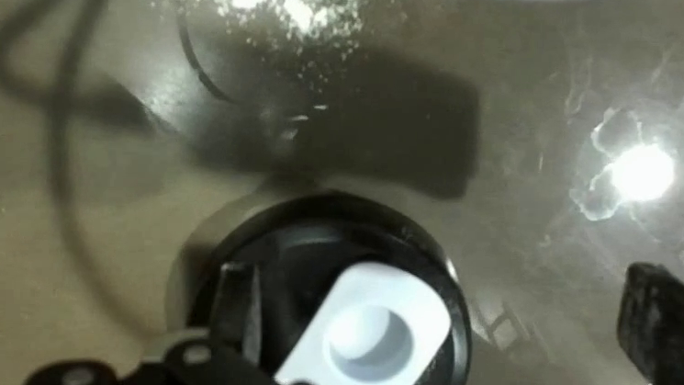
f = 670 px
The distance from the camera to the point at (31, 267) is 23 cm.
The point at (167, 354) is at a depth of 11 cm.
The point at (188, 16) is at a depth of 21 cm.
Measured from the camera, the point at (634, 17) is 21 cm away.
